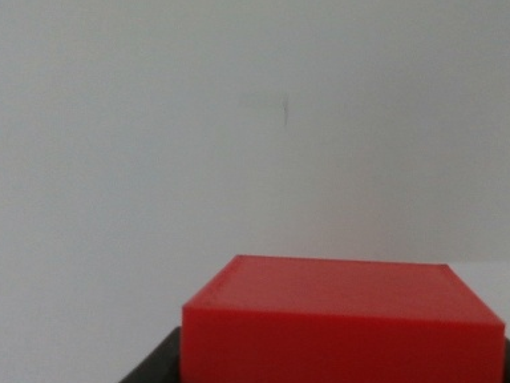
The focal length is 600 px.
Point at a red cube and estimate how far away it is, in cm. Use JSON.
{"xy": [343, 353], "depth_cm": 9.3}
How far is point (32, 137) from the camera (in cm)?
17.9
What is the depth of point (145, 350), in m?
0.18
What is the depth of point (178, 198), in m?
0.18
